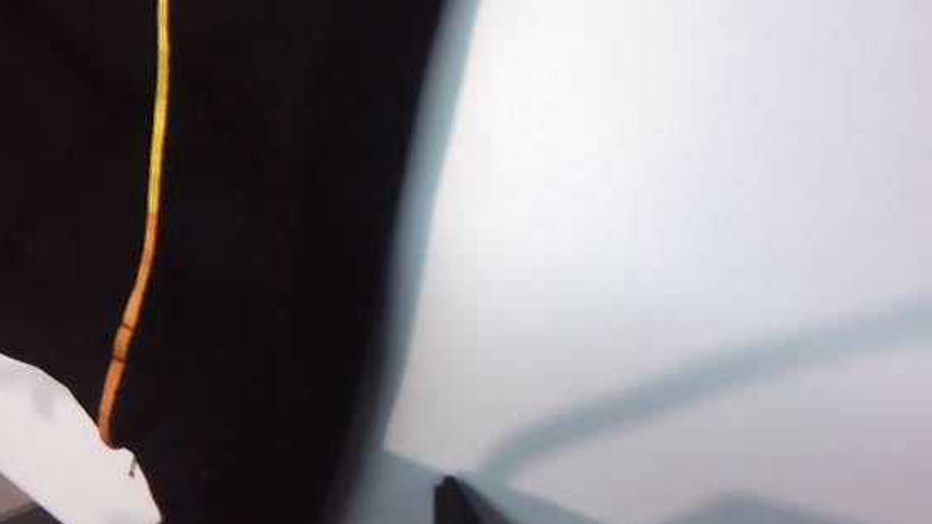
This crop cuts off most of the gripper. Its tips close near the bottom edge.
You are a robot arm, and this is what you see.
Which way is the basketball jersey @ (14, 64) from the fingertips, left or right, and how far? (in cm) Tell me briefly.
6.0 cm to the left.
how far is the basketball jersey @ (14, 64) in front of gripper along the direction its pointing
(in cm) Tell me briefly.
Roughly 6.2 cm ahead of the tips.
vertical offset of the basketball jersey @ (14, 64) from the tool axis in the gripper's frame? (in cm) Tell me briefly.
Just 3.5 cm up.
